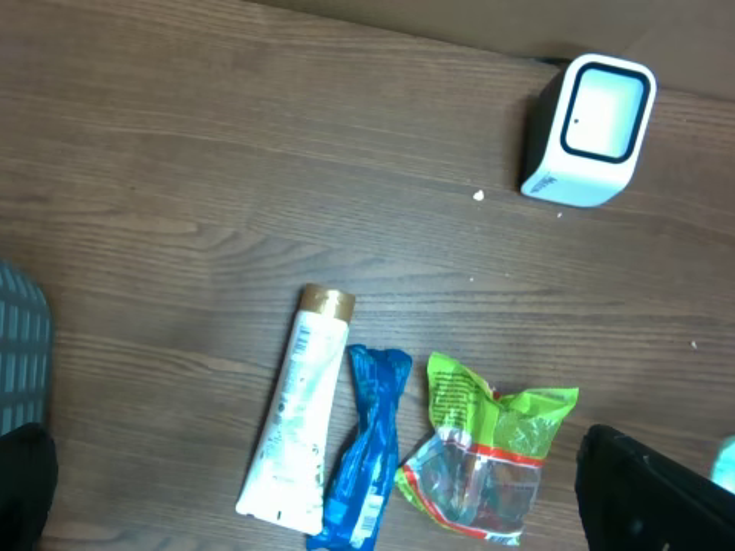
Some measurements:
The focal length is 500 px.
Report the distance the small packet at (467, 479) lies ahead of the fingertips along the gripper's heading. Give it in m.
About 0.231 metres
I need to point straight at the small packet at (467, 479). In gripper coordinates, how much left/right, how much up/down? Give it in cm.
Right: 13.5 centimetres and down: 26.8 centimetres
